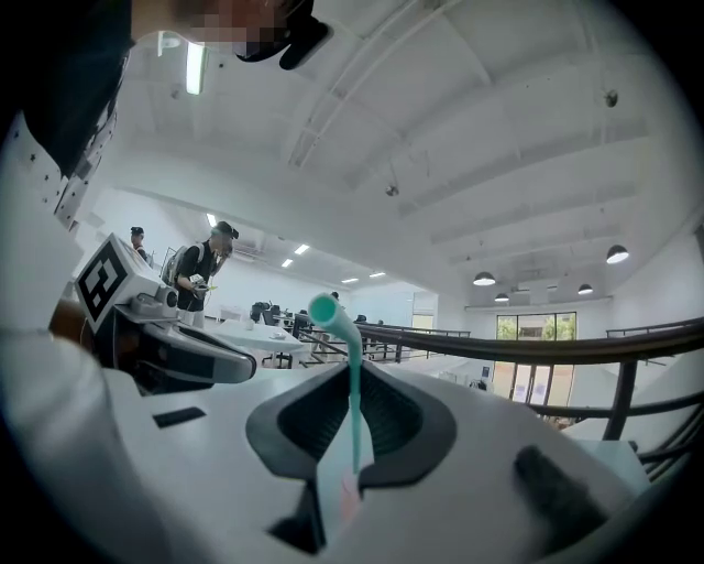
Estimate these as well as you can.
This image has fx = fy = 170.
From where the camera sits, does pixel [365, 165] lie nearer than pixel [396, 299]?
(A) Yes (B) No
A
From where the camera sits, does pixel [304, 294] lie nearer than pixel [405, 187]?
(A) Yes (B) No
B
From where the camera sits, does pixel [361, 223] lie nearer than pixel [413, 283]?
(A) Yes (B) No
A
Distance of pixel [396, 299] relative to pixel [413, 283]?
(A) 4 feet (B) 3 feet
A
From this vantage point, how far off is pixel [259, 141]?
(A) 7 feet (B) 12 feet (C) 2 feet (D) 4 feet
A
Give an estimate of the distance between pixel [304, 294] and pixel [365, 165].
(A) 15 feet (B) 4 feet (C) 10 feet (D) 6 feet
A
